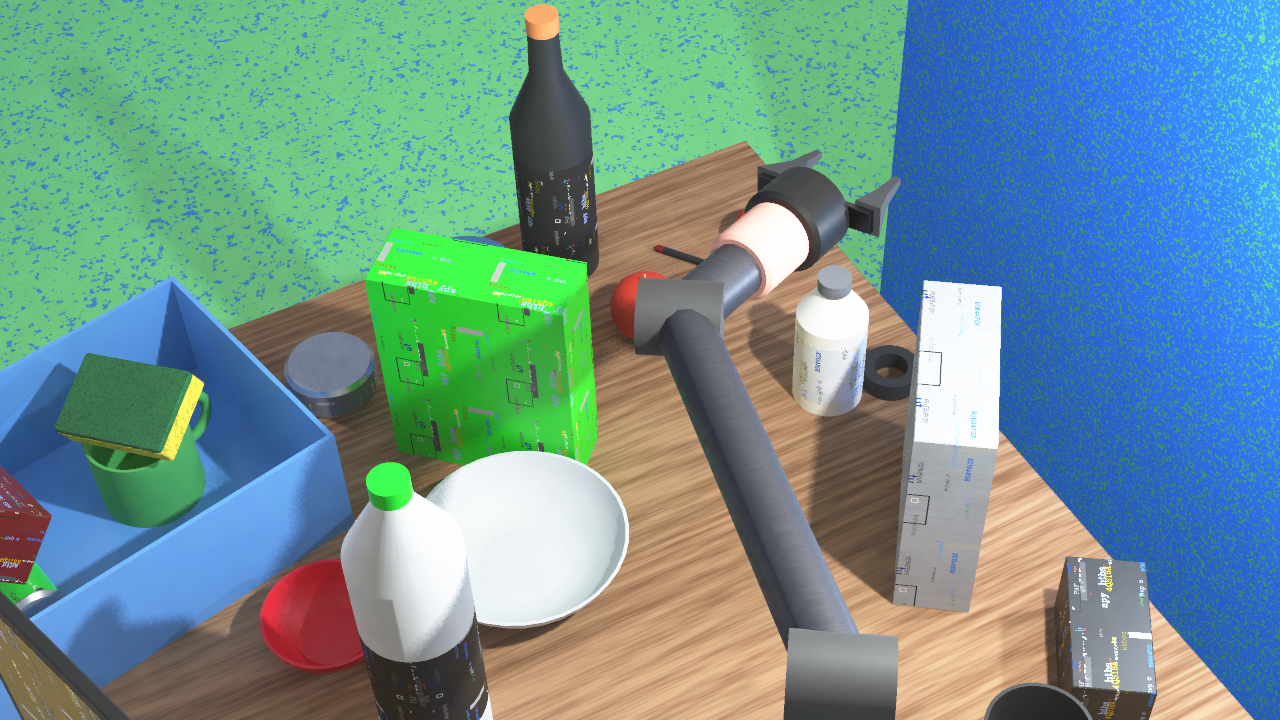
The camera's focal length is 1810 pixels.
Question: Between the box at x=1105, y=638 and the bottle at x=830, y=345, what's the distance?
Answer: 36 cm.

Question: Roughly how far is the point at x=864, y=430 from the bowl at x=312, y=619 in the actual scene?
Answer: 52 cm.

Question: the camera and the bowl at x=312, y=619 more than 80 cm apart?
Answer: Yes.

Question: Does the box at x=1105, y=638 sit beyond the 70 cm mark from the camera?
Answer: Yes.

